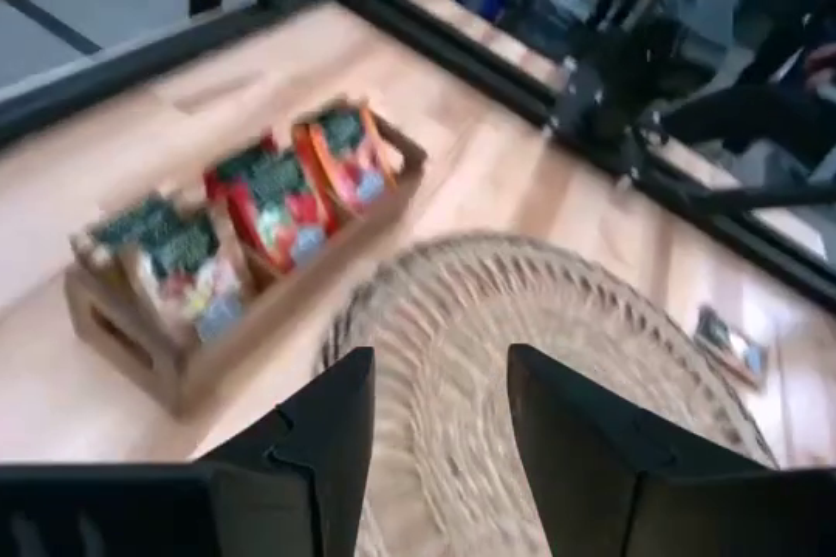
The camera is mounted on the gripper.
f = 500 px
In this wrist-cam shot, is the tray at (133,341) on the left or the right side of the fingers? left
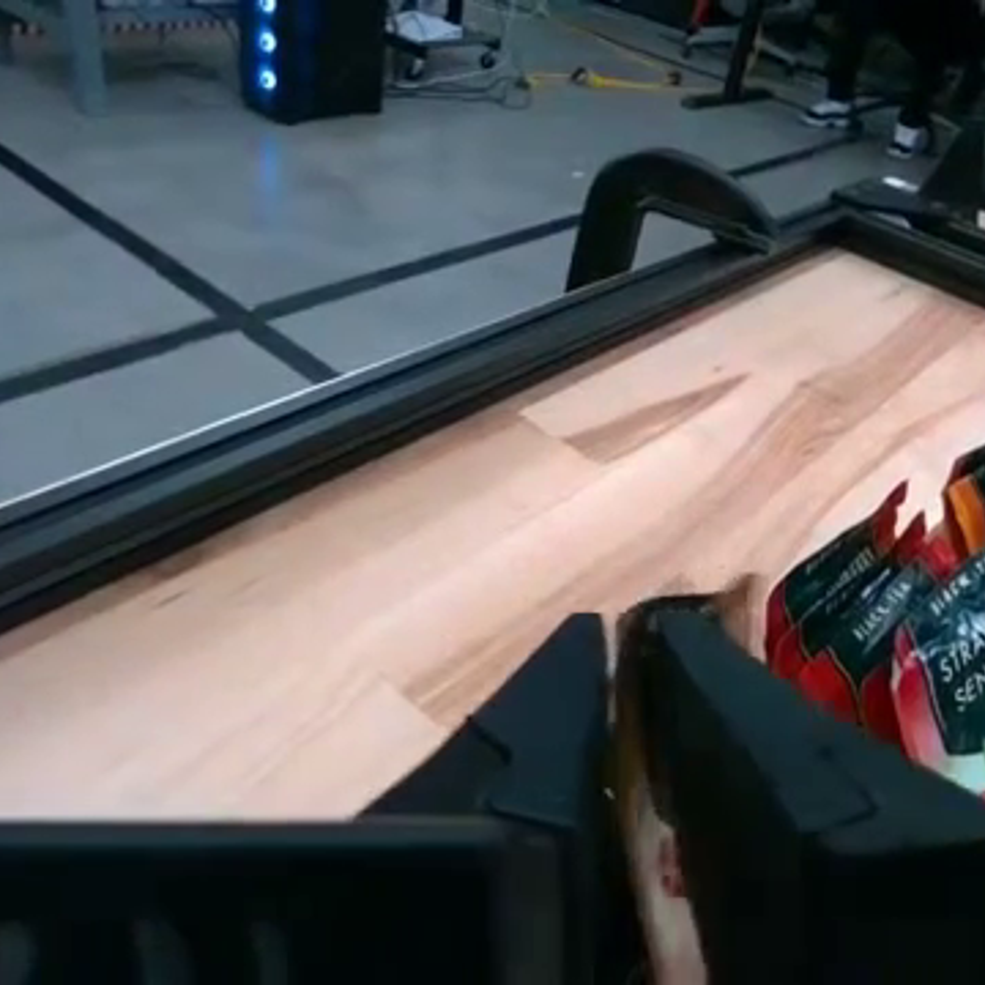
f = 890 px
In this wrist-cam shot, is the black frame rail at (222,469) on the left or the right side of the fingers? left
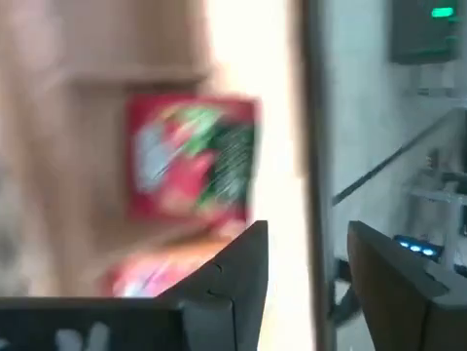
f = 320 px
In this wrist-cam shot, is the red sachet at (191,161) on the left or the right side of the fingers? left
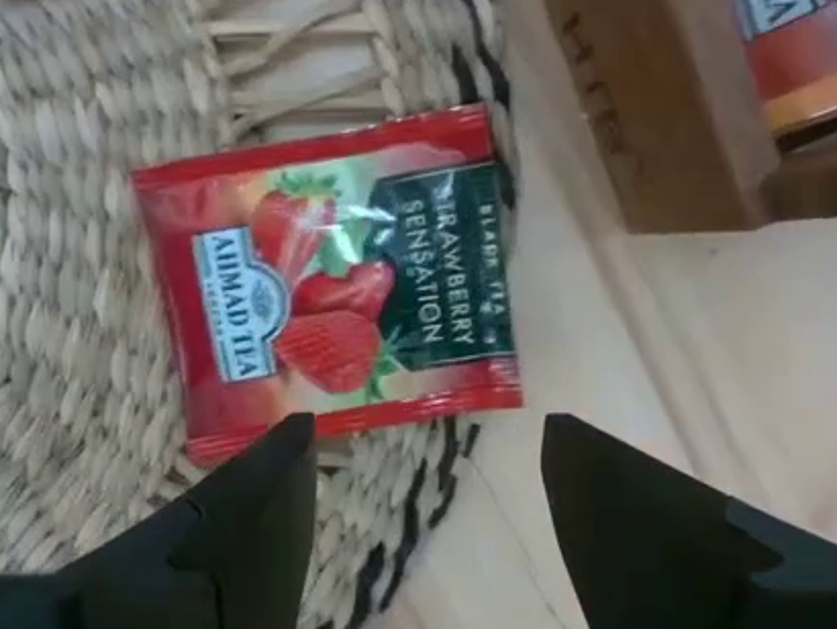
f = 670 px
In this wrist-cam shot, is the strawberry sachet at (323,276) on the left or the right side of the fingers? left
